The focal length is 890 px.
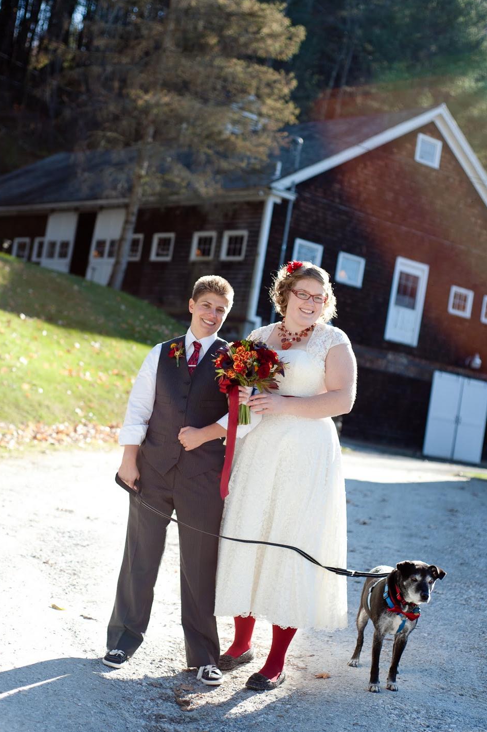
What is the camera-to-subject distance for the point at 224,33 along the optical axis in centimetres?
2373

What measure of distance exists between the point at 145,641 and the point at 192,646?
25.5 inches

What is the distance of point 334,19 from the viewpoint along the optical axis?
5029 centimetres

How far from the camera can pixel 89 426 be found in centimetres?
1396

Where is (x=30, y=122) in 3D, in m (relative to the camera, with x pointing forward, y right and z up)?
(55.64, -13.31, 15.24)

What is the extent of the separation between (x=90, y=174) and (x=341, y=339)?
22.4m

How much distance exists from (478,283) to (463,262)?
954mm

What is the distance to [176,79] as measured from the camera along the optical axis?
23983 mm

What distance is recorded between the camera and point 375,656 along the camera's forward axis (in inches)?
184

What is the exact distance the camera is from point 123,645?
467 cm

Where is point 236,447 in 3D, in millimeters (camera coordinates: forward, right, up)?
(4761, -36, -436)

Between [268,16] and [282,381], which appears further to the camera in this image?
[268,16]

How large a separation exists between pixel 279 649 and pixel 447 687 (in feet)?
3.35

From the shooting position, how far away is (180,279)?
86.3 ft

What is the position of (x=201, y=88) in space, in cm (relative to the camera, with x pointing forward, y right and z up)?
(2389, -113, 745)

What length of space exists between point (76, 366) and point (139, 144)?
10.3 m

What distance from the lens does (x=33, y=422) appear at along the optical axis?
1281 centimetres

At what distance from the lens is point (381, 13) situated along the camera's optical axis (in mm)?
49453

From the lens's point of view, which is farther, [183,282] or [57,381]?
[183,282]

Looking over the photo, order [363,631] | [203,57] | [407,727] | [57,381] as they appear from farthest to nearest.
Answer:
[203,57] > [57,381] > [363,631] > [407,727]

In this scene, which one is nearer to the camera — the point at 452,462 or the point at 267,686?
the point at 267,686

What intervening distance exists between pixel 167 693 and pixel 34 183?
34754 millimetres

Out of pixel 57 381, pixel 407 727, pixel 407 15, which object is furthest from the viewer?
pixel 407 15
